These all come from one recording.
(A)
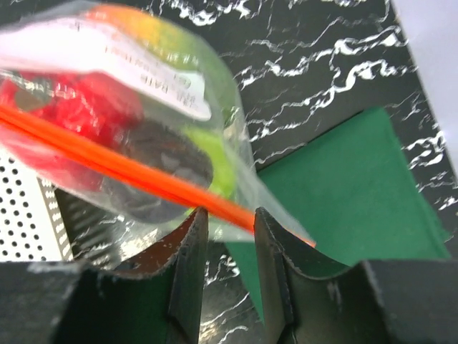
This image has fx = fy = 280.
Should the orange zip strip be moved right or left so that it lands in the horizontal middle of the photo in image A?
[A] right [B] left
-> [A]
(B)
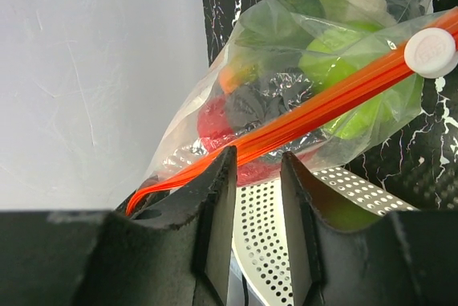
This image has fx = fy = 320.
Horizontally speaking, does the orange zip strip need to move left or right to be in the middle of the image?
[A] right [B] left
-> [B]
